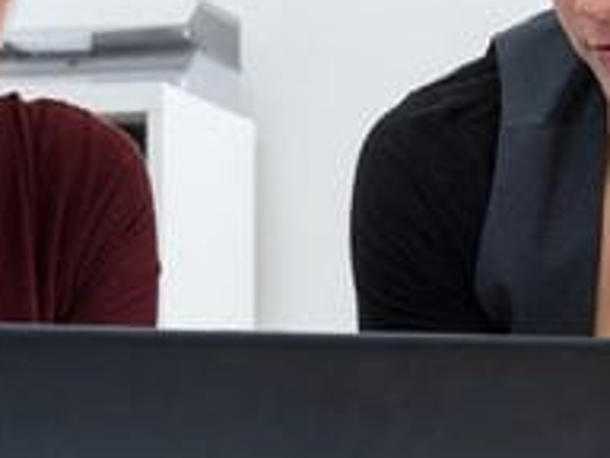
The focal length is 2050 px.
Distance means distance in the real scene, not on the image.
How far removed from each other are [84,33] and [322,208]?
452 millimetres

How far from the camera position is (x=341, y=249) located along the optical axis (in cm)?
263

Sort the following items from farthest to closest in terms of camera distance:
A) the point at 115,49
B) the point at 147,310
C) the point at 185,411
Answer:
the point at 115,49 > the point at 147,310 > the point at 185,411

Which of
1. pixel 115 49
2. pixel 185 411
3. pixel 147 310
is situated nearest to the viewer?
pixel 185 411

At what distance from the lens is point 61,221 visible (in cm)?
133

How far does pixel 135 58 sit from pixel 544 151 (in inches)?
42.6

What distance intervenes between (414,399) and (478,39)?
6.49ft

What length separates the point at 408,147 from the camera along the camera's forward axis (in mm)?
1361

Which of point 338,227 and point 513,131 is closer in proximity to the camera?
point 513,131

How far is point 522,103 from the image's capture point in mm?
1375

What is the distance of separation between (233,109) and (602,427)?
199cm

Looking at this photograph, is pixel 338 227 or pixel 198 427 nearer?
pixel 198 427

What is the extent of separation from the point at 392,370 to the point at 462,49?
1984 mm

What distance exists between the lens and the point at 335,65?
8.57 feet

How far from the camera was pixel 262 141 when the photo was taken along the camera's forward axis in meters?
2.63

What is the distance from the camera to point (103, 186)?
134 cm

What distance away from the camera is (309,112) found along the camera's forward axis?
2620mm

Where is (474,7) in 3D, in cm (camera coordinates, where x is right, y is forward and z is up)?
(21, 256, 27)

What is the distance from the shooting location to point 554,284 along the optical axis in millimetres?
1350

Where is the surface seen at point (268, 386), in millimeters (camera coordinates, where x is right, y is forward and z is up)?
(-11, 589, -45)

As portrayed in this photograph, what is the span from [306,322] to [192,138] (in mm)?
378

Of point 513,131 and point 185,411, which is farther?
point 513,131

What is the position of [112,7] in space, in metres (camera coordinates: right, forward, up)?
(-0.26, 2.71, 0.29)
